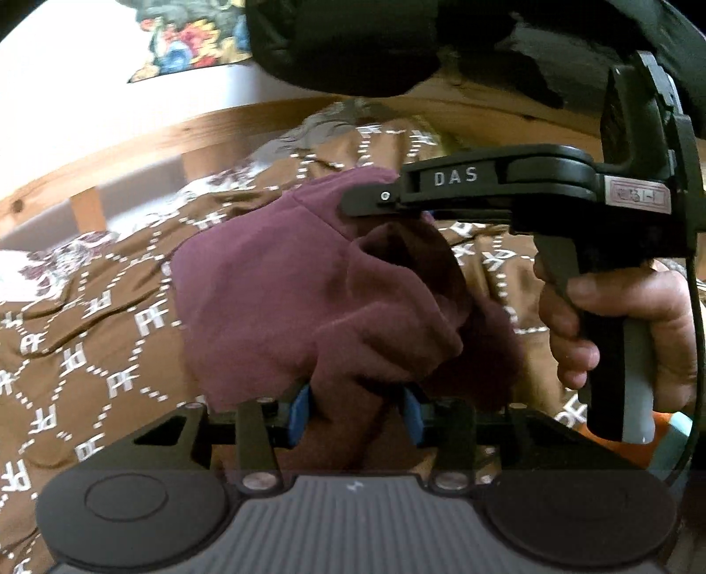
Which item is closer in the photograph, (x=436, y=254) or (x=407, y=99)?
(x=436, y=254)

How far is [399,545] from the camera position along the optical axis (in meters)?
0.042

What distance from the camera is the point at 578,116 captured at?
32.0 centimetres

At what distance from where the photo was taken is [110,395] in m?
0.214

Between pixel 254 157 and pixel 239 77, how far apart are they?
196mm

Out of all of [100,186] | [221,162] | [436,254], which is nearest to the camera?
[436,254]

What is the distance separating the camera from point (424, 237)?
160 millimetres

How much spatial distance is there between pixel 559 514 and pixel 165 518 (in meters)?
0.071

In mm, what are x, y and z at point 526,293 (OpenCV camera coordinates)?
(152, -11, 267)

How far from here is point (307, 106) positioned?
527mm

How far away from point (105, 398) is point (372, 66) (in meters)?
0.433

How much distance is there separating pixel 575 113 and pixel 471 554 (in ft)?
1.601

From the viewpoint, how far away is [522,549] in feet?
0.120

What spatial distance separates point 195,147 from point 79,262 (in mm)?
248

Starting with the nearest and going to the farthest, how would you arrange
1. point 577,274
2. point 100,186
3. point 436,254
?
point 577,274 < point 436,254 < point 100,186

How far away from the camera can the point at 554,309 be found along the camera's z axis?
133 millimetres

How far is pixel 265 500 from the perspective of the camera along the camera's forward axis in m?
0.052

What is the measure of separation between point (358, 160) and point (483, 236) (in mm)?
175

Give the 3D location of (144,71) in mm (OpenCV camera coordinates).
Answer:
(-346, -378, 343)

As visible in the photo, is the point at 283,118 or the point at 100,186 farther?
the point at 283,118

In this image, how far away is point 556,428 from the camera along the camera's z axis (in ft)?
0.244

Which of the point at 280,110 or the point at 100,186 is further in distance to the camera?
the point at 280,110

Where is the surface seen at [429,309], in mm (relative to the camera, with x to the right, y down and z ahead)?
(31, 2, 137)
